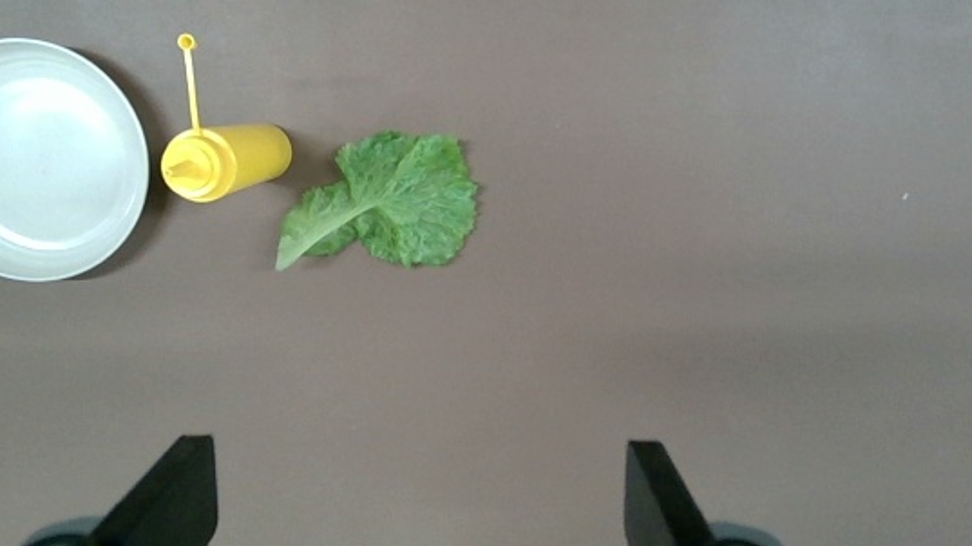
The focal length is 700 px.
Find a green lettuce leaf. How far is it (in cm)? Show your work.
Position in the image: (406, 194)
Edge pixels: (301, 200), (475, 196)
Span in pixels = √((475 - 301)² + (200 - 196)²) = 174 px
True span ≈ 14.2 cm
Depth = focal length × true span / span in pixels = 700 × 14.2 / 174 = 57.1 cm
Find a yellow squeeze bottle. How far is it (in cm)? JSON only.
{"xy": [209, 161], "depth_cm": 43.5}
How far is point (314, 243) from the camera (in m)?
0.561
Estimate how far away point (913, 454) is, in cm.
60.9
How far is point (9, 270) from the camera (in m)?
0.580
